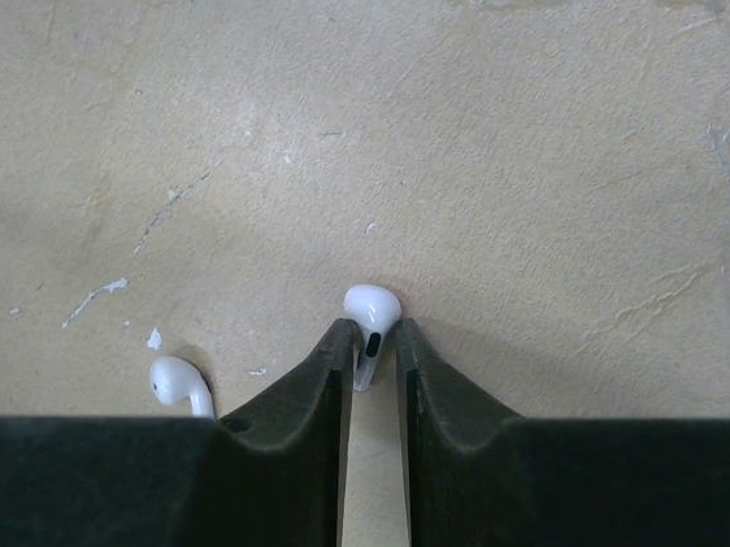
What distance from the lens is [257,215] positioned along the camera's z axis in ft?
0.515

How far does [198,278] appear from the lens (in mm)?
164

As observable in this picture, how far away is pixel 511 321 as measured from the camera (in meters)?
0.147

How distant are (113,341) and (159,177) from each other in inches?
2.28

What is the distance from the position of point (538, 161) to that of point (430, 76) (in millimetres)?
38

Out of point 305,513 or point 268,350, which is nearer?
point 305,513

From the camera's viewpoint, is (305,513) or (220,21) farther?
(220,21)

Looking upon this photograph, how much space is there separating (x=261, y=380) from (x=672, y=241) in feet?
0.419

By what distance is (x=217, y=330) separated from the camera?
0.541 feet

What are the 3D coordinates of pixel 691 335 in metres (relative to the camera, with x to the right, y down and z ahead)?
(0.091, 0.017, 0.138)

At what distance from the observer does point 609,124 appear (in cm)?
13.5

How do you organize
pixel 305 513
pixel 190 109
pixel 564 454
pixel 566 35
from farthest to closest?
1. pixel 190 109
2. pixel 566 35
3. pixel 305 513
4. pixel 564 454

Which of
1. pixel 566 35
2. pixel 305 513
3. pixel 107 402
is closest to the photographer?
pixel 305 513

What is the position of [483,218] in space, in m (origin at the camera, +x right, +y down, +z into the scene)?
(0.034, -0.015, 0.144)

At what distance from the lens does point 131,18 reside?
0.511 ft

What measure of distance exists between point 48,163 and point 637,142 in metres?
0.180

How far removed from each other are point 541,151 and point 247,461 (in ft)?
0.401

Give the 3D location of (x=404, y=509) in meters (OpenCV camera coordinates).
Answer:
(0.013, 0.076, 0.162)

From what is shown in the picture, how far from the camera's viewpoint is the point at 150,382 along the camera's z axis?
0.173 metres

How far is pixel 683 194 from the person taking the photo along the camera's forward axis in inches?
5.25

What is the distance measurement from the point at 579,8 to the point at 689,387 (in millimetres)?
108

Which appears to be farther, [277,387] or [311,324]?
[311,324]

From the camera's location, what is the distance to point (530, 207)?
0.464 feet
